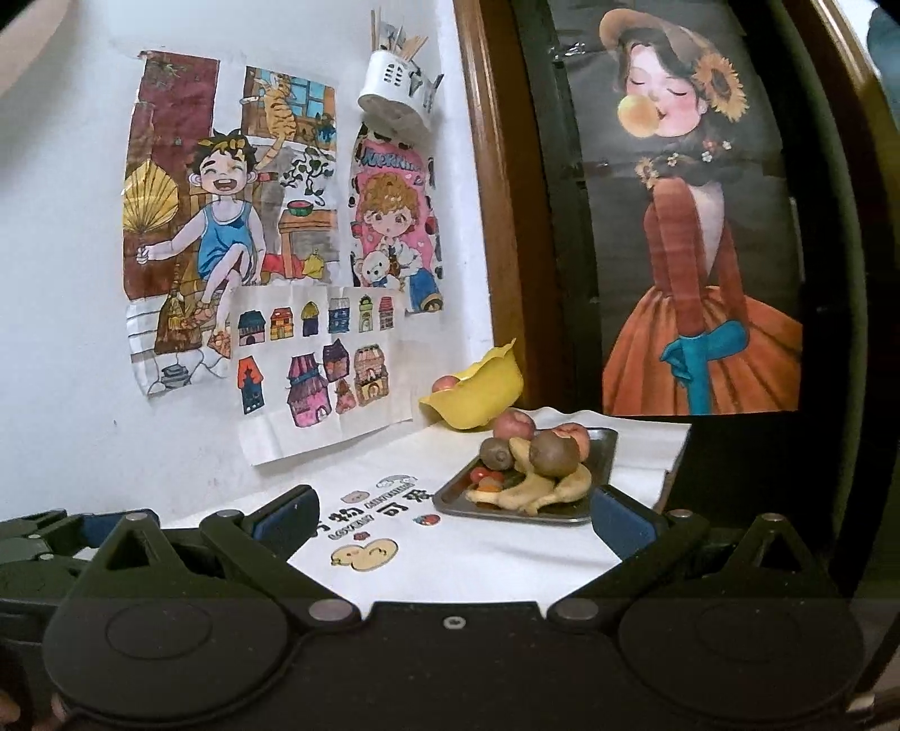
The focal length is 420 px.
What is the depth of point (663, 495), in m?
0.47
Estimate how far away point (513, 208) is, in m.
0.88
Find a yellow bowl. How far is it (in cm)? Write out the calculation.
Pixel: (478, 397)
Endpoints: (443, 420), (517, 365)
Size in the image = √((517 - 443)² + (420 - 365)²) = 92 px
True size ≈ 17.2 cm
Depth = focal length · true size / size in the image = 420 · 17.2 / 92 = 78.5 cm
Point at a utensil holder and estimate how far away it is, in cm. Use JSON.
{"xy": [400, 93], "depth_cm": 65.6}
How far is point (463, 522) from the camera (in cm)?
45.6
